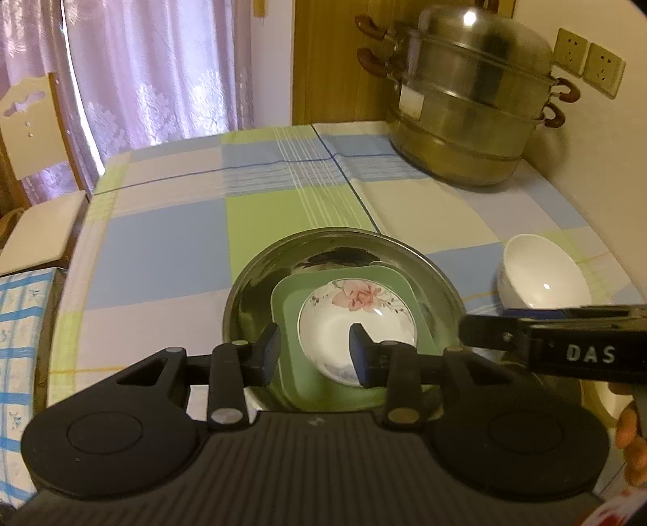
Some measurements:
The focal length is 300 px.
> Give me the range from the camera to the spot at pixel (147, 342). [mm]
Roughly 246 millimetres.
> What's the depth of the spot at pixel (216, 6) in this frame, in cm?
Roughly 86.3 centimetres.
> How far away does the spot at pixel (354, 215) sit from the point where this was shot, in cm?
Roughly 38.0 centimetres.
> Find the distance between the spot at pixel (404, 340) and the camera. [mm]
Roughly 251 millimetres.
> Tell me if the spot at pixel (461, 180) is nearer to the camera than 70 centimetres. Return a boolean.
True
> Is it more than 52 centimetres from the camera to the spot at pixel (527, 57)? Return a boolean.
False
